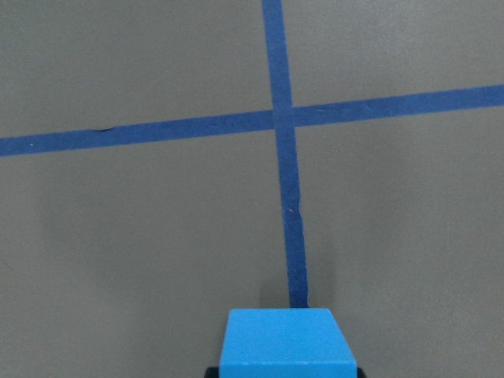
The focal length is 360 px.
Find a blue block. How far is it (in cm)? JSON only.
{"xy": [286, 342], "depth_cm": 13.4}
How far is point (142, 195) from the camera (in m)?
0.191
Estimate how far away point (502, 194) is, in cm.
17.4
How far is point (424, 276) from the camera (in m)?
0.179
